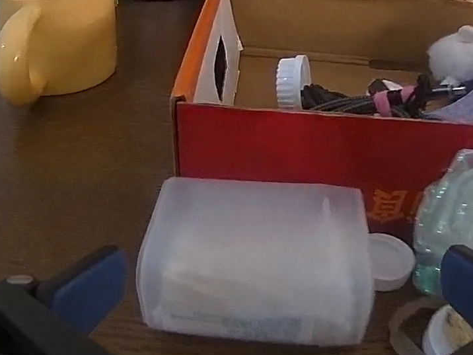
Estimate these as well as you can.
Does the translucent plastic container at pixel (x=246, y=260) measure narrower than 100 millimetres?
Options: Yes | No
Yes
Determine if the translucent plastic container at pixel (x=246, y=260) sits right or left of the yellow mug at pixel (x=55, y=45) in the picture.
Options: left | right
right
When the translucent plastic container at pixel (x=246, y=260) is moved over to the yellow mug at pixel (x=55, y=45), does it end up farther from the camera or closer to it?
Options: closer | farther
farther
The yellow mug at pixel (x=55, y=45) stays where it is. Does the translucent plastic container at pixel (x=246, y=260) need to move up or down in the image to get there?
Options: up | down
up
